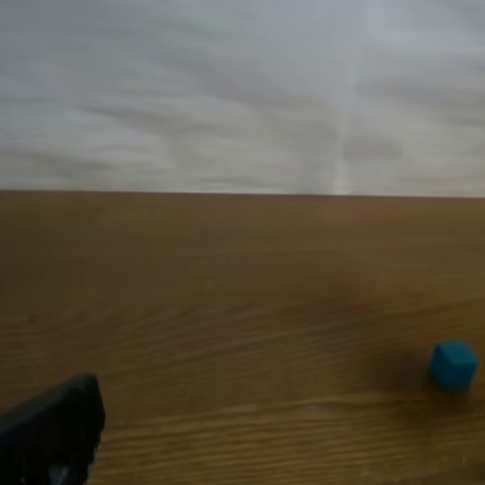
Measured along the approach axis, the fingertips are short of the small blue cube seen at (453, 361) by 0.208 meters.
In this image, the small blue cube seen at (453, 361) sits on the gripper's right.
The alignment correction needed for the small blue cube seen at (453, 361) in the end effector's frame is 0.105 meters right and 0.168 meters down.
